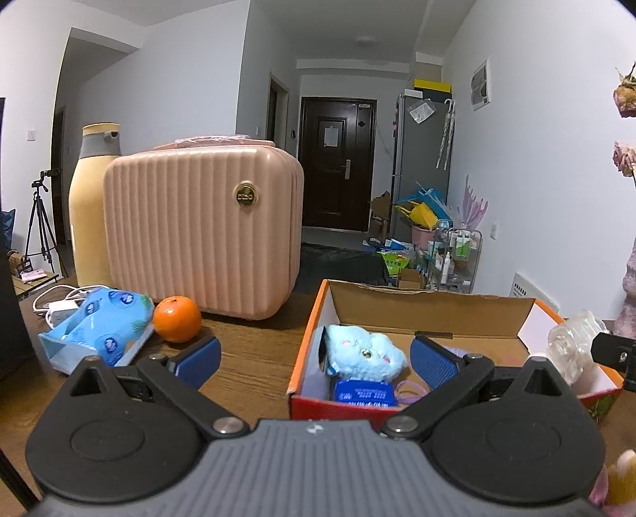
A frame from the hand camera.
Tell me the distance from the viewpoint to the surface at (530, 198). It's roughly 45.0 inches from the lens.
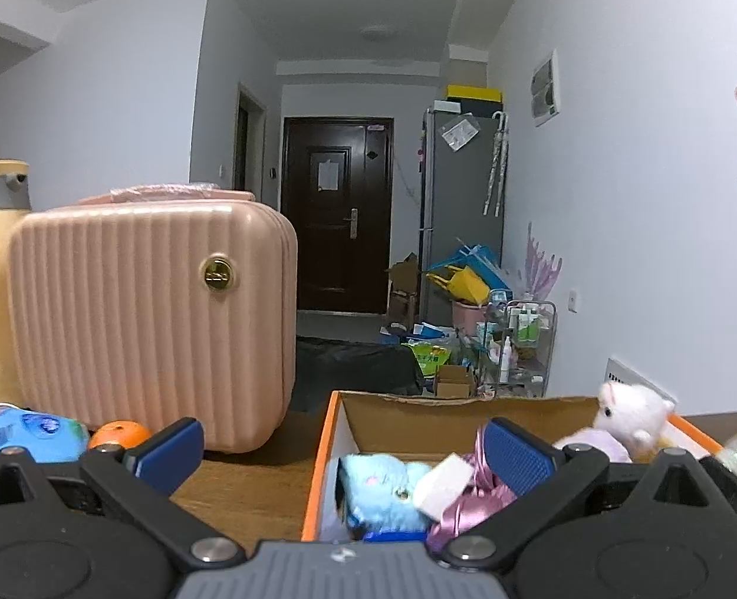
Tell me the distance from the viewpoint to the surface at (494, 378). It's roughly 80.1 inches from the lens.
